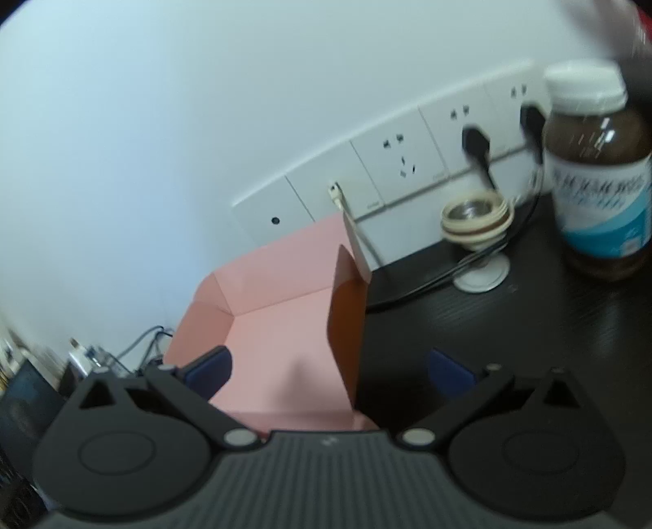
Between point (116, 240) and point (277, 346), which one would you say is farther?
point (116, 240)

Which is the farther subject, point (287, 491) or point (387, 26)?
point (387, 26)

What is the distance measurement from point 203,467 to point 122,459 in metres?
0.02

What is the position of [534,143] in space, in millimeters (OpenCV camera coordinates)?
(245, -159, 269)

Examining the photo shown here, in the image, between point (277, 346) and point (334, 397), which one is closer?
point (334, 397)

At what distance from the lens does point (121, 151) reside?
32.9 centimetres

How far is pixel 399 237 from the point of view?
365 millimetres

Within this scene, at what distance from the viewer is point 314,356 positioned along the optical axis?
21.5 cm

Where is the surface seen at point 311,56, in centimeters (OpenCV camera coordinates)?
(-1.7, -23.9, 26.1)

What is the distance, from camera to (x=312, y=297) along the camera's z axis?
0.866 feet

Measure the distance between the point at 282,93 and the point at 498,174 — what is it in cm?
26.8

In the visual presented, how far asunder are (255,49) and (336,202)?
0.20 metres

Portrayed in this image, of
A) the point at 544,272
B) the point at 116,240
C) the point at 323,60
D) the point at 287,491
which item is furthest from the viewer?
the point at 116,240

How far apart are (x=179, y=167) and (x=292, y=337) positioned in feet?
0.89

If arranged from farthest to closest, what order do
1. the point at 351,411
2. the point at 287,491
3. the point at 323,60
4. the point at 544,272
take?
the point at 323,60 > the point at 544,272 > the point at 351,411 > the point at 287,491

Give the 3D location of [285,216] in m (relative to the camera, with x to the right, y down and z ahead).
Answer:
(-0.051, -0.076, 0.364)

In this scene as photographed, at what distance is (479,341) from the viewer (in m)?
0.22

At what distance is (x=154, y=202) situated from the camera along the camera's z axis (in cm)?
37.2

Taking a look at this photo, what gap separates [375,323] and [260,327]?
11.6 cm

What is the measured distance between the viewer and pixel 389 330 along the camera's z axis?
0.943 feet

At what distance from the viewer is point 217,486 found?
3.8cm

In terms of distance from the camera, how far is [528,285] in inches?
8.92

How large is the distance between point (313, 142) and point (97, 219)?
0.38 m
